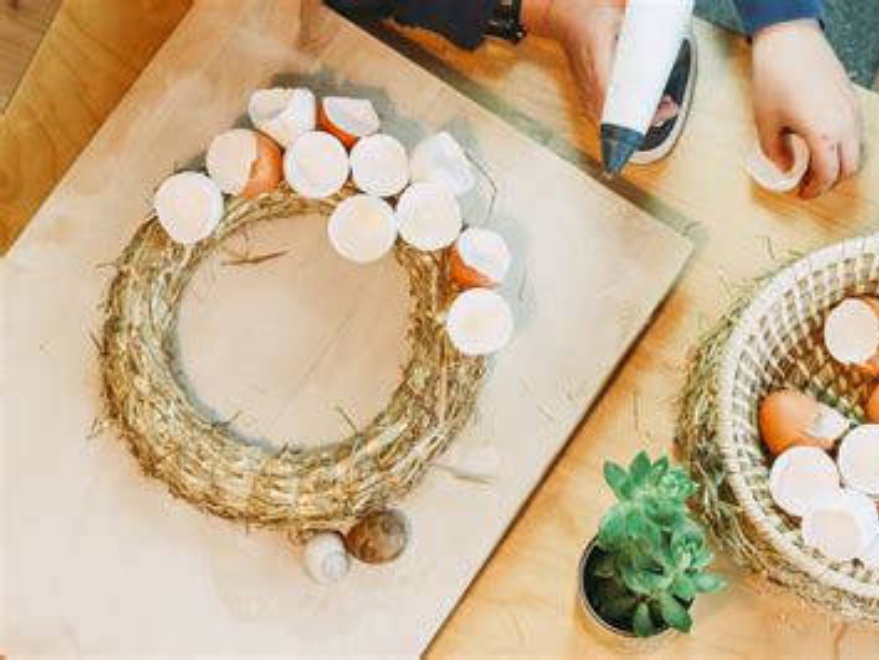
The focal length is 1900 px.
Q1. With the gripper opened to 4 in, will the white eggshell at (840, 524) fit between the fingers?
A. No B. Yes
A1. B.

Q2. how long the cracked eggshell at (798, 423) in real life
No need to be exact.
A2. 2 in

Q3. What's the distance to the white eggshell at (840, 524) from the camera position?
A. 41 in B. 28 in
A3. A.

